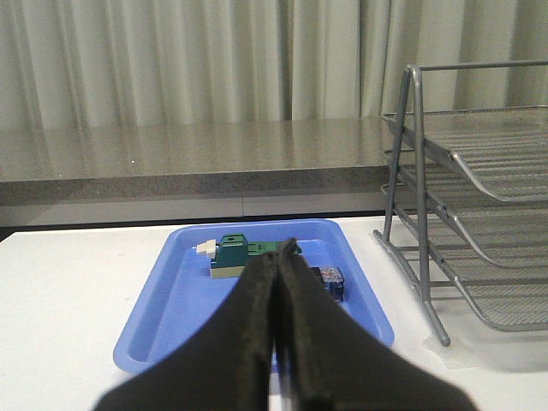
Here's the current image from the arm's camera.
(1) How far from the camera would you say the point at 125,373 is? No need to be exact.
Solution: Estimated at 40 centimeters.
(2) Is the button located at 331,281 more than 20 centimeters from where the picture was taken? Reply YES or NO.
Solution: YES
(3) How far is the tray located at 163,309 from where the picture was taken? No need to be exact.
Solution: The tray located at 163,309 sits about 49 centimeters away.
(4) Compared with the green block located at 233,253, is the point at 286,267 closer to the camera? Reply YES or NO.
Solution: YES
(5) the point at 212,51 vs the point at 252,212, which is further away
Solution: The point at 212,51 lies farther out.
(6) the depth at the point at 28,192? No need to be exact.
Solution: The depth is 74 centimeters.
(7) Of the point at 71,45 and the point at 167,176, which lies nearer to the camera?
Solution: The point at 167,176, it seems.
